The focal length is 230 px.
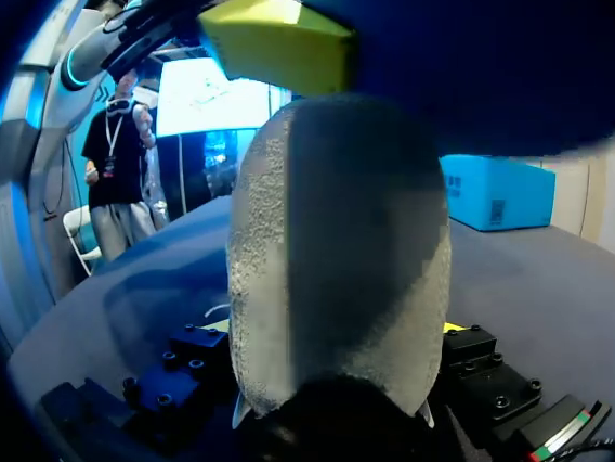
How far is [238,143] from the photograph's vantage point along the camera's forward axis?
77.47 inches

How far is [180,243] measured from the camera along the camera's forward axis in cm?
34.3

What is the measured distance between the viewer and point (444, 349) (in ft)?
0.220

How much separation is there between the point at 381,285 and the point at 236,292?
40 mm

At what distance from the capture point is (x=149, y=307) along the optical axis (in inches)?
6.72

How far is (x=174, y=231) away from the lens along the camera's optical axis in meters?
0.410

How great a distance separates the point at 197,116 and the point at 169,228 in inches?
57.51

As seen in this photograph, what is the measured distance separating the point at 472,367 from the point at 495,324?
111mm

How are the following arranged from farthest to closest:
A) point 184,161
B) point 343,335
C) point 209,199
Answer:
point 209,199 → point 184,161 → point 343,335

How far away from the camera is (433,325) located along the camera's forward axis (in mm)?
55

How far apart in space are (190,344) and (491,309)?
0.211 meters

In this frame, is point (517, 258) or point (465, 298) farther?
point (517, 258)

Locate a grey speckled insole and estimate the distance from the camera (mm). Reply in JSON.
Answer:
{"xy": [340, 247], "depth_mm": 55}

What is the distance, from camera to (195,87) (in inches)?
53.97

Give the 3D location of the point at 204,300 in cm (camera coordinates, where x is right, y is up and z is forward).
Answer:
(-9.6, -6.3, 18.8)

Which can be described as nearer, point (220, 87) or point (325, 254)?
point (325, 254)

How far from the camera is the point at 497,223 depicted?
12.53 inches

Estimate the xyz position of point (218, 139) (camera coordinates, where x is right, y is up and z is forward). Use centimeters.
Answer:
(-86.2, 85.3, 192.1)
